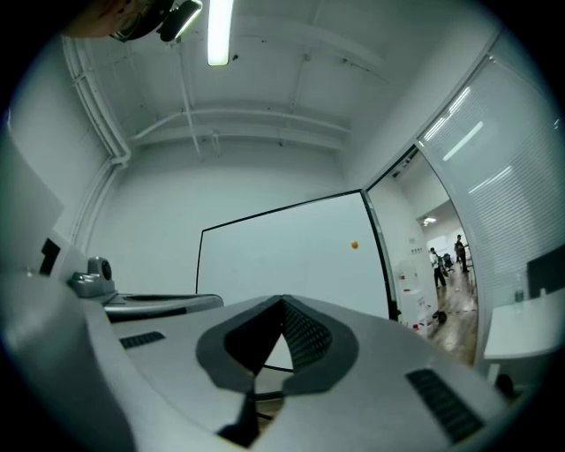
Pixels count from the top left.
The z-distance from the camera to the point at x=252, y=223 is 32 inches.
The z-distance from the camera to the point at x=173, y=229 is 48 inches.
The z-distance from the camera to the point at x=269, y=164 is 75 inches.
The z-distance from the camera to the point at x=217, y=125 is 60 inches.
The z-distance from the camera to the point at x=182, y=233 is 49 inches.
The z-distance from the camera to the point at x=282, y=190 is 69 inches.
